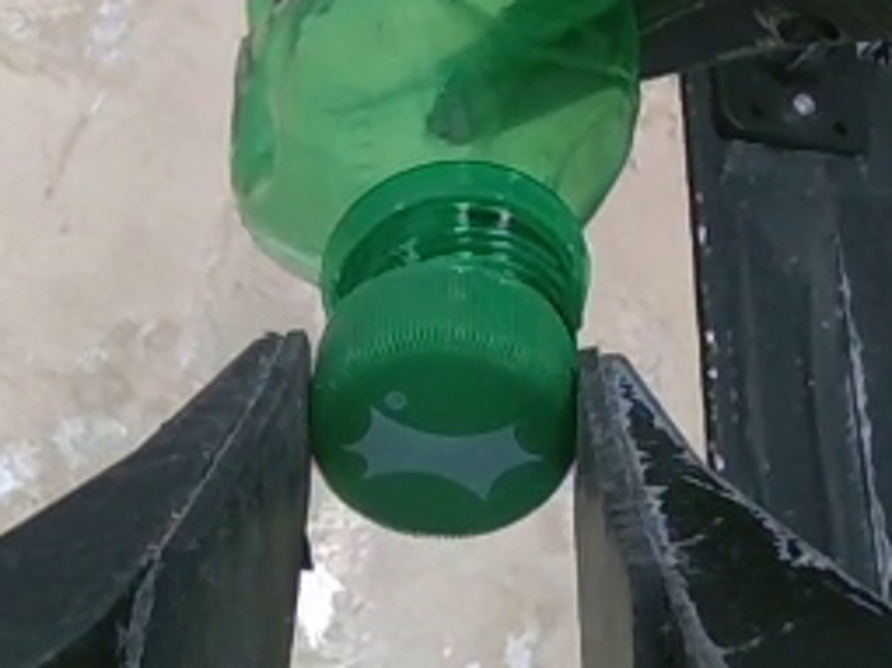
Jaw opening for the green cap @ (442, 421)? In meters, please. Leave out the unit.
0.027

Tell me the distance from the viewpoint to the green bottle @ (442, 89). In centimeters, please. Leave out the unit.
18.2

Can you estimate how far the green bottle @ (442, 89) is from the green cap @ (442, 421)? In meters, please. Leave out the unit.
0.054

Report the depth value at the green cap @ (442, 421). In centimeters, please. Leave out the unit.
14.1

